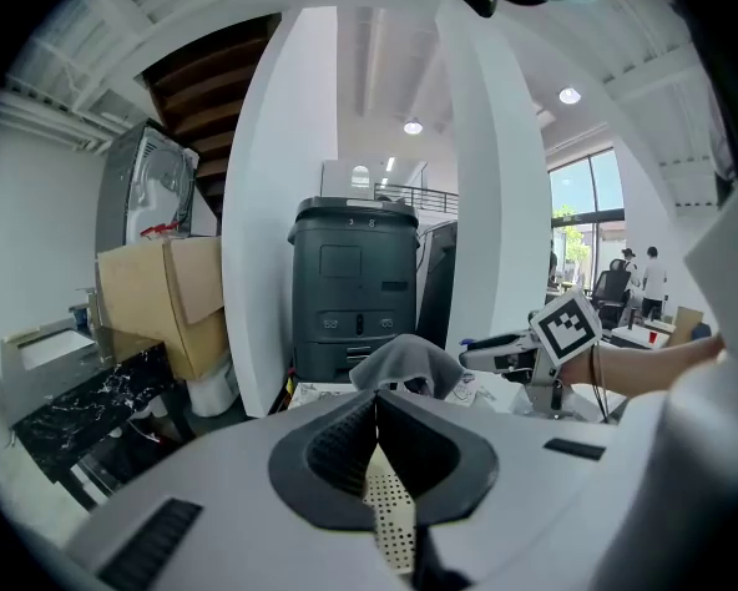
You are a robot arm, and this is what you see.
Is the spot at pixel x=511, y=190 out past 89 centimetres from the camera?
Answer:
No.
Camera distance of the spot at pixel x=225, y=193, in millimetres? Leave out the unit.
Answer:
537
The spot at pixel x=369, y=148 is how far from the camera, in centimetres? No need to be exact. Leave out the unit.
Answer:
415
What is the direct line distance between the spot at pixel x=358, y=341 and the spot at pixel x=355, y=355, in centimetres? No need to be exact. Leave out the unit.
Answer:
7
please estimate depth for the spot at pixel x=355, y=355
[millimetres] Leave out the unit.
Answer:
764
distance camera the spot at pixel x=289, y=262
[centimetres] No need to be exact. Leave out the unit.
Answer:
105
